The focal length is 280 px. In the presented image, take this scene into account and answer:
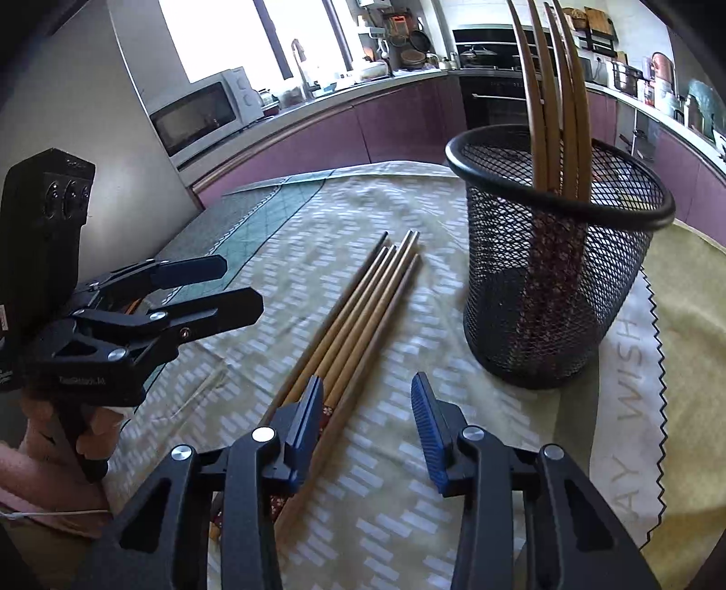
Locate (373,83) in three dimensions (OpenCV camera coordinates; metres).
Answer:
(0.041, -1.040, 0.937)

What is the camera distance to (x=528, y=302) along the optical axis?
85mm

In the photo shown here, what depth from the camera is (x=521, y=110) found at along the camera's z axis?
1427mm

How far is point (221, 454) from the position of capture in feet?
0.235

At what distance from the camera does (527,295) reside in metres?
0.083

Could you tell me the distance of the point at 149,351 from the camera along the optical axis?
0.247ft

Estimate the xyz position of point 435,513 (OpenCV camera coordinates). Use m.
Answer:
(0.030, 0.083, 0.092)

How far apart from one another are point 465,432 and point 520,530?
59 mm

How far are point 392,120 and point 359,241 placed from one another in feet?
4.175

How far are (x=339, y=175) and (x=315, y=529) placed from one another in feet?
1.154

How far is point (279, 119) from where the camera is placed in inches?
25.24

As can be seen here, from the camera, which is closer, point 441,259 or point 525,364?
point 525,364

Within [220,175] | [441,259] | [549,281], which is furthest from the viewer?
[220,175]

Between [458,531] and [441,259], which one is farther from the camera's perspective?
[441,259]

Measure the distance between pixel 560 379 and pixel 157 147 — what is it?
646mm

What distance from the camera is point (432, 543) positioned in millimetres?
83

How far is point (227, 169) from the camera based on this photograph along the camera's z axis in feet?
1.884

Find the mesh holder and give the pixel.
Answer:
(558, 254)
